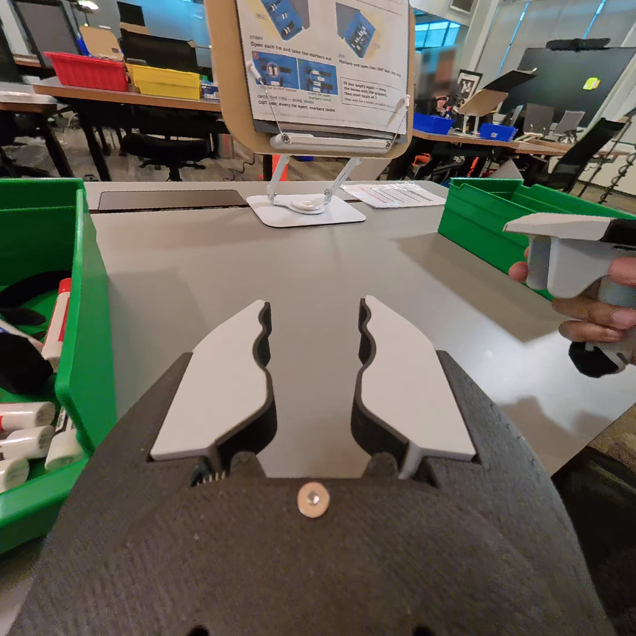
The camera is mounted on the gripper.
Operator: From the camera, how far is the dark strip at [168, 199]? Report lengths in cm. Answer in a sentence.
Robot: The distance between the lens and the dark strip at [168, 199] is 52.3 cm.
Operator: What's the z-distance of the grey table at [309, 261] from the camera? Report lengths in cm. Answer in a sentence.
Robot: The grey table at [309, 261] has a depth from the camera of 40.8 cm.
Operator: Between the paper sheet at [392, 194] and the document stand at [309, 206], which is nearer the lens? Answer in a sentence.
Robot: Between the document stand at [309, 206] and the paper sheet at [392, 194], the one more in the foreground is the document stand.
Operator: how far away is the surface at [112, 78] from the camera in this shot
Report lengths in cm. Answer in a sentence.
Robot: Looking through the camera, the surface at [112, 78] is about 124.3 cm away.
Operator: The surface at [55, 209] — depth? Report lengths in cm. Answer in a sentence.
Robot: Looking through the camera, the surface at [55, 209] is about 26.7 cm away.
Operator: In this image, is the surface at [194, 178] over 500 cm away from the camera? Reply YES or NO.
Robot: NO
